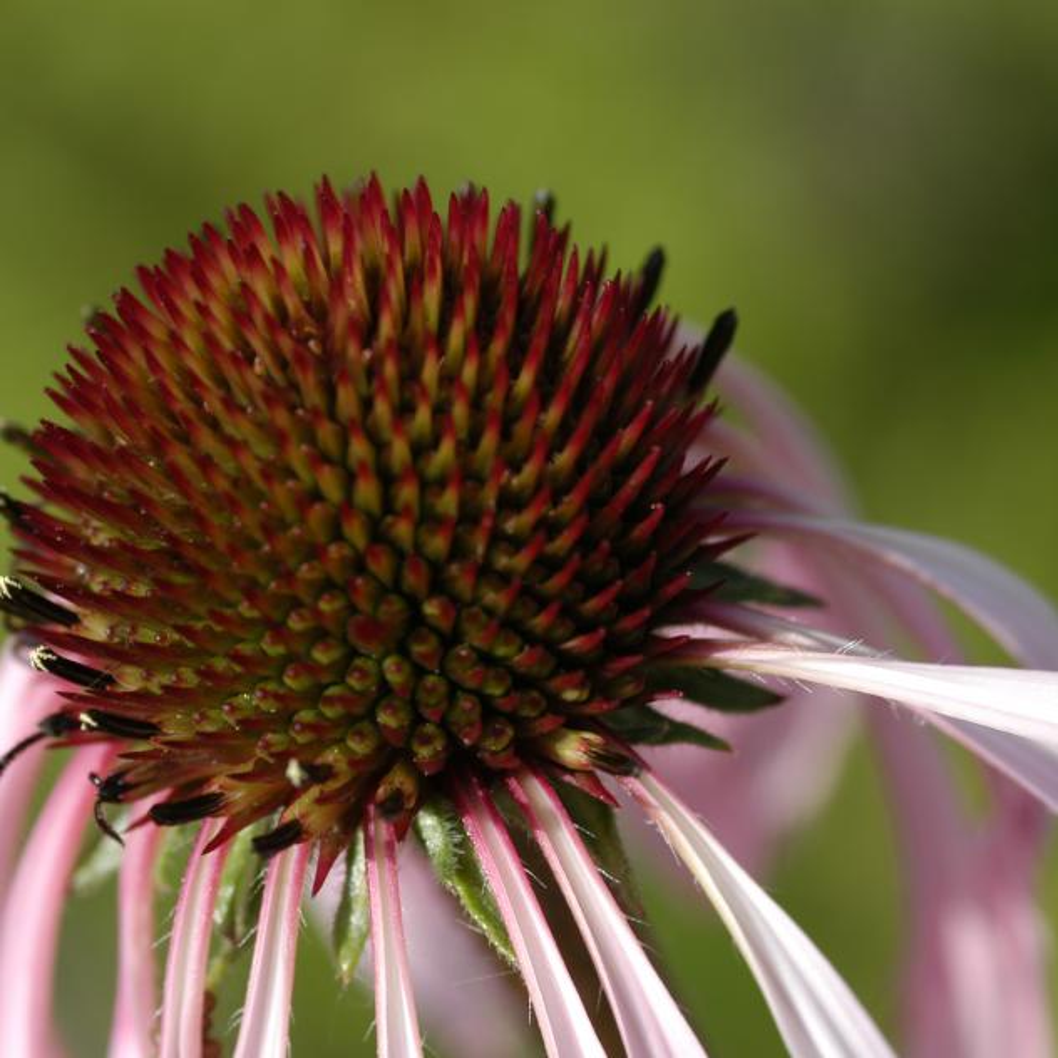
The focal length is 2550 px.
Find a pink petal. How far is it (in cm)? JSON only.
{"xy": [136, 948], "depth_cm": 10.3}
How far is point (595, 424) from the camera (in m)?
0.096
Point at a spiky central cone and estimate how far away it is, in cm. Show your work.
Position in the image: (362, 509)
Endpoints: (71, 675), (673, 323)
Apparent span = sqrt((673 - 71)^2 + (675 - 323)^2) = 697 px
Actual span ≈ 2.6 cm
Distance from the camera = focal length * actual span / apparent span = 2550 * 2.6 / 697 = 9.5 cm
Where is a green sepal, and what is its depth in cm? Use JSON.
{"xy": [461, 871], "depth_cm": 9.3}
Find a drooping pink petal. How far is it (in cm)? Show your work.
Position in the image: (916, 762)
Endpoints: (735, 365), (1027, 1053)
Apparent span = sqrt((1027 - 735)^2 + (1053 - 365)^2) = 747 px
Actual span ≈ 3.5 cm
Distance from the camera = focal length * actual span / apparent span = 2550 * 3.5 / 747 = 11.9 cm
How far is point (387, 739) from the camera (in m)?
0.094
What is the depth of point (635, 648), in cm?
9.5
